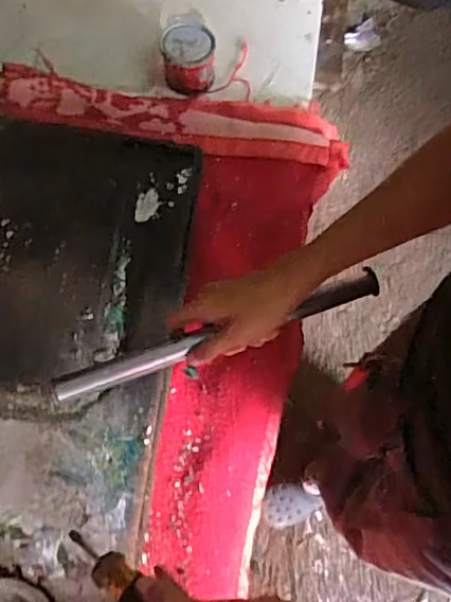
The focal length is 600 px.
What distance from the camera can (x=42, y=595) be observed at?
57.6 centimetres

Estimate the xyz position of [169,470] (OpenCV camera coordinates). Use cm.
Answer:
(-5.8, 17.9, 66.8)

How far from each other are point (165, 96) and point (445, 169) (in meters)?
0.43

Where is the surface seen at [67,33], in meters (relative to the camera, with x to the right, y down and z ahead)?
(-0.231, -0.394, 0.869)

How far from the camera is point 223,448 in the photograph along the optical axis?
26.67 inches

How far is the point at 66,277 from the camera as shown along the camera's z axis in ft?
2.20

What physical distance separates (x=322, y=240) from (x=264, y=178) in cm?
24.8

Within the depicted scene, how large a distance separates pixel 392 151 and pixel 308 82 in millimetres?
808

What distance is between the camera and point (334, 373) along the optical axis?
54.12 inches

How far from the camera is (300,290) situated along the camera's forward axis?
0.56 metres

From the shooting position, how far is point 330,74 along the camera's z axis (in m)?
1.59

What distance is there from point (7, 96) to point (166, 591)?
0.58m

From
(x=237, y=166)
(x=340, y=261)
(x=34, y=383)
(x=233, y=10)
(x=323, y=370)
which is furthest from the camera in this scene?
(x=323, y=370)

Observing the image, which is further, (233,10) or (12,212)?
(233,10)

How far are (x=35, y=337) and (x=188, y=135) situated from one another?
1.036 ft

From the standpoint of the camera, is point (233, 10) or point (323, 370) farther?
point (323, 370)

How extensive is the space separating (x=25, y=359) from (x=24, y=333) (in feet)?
0.09

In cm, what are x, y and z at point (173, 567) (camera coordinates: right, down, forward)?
(-5.1, 26.9, 64.2)

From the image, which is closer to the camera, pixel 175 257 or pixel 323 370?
pixel 175 257

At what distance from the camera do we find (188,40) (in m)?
0.76

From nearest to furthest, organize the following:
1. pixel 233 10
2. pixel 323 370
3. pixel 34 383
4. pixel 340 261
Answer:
pixel 340 261, pixel 34 383, pixel 233 10, pixel 323 370

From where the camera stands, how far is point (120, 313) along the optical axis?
2.153ft

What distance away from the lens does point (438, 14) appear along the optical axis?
1.67 m
